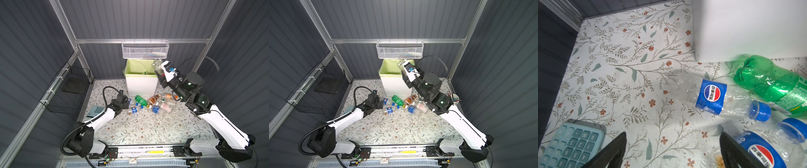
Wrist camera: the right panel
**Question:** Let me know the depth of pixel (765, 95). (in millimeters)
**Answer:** 163 mm

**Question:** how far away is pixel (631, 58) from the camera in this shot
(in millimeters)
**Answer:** 276 mm

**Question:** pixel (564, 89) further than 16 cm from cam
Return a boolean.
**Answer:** true

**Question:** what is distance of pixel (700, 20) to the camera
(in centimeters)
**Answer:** 14.2 cm

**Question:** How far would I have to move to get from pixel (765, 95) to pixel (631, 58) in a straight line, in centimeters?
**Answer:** 31.5 cm

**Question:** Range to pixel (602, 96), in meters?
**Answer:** 0.249 m

